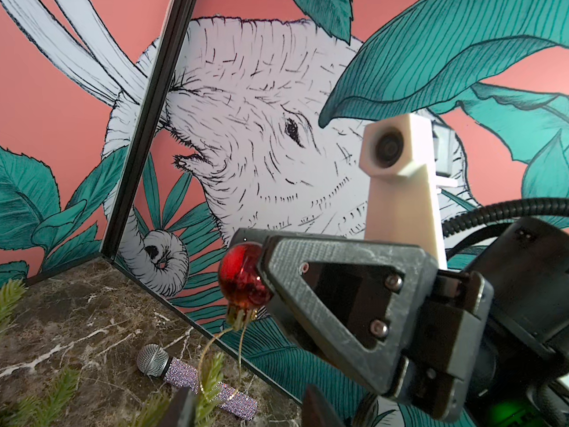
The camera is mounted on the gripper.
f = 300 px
(1) need the TCP aimed at the small shiny dark-red ball located at [243, 277], camera frame up or down?
Solution: Looks like up.
(2) How far must the end effector move forward until its tips are level with the small shiny dark-red ball located at [243, 277]?
Solution: 3.3 cm.
